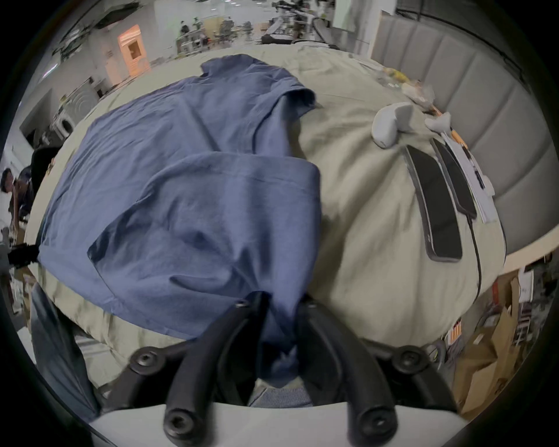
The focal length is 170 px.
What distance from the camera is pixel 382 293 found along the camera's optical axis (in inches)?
4.50

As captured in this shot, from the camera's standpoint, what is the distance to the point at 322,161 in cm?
15.8

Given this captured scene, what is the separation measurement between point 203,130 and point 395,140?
10.38 inches

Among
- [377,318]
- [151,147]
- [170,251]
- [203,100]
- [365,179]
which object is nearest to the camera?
[377,318]

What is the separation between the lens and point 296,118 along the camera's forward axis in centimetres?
18.7

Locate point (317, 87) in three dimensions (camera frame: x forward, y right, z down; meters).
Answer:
(0.234, 0.070, -0.255)

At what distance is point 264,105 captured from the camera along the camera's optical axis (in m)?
0.182

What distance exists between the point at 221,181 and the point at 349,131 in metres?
0.172

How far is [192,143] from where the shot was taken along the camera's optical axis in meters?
0.166

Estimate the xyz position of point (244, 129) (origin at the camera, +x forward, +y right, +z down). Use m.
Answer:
(0.172, -0.042, -0.112)

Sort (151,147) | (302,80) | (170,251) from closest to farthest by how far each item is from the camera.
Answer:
(170,251)
(151,147)
(302,80)

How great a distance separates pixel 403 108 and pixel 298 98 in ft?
0.545

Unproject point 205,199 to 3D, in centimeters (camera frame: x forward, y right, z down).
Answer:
(13.6, -6.6, -2.1)

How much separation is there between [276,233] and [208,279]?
6.7 cm

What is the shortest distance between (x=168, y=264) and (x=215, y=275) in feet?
0.162

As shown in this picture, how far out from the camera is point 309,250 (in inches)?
3.93

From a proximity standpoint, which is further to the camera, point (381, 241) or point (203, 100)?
point (203, 100)

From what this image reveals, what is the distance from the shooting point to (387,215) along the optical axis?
13.9 cm

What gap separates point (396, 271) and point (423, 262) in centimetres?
4.1

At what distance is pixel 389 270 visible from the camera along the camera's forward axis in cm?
12.1

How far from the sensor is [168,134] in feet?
0.595

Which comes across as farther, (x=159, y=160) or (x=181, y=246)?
(x=159, y=160)

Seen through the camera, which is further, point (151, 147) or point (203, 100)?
point (203, 100)
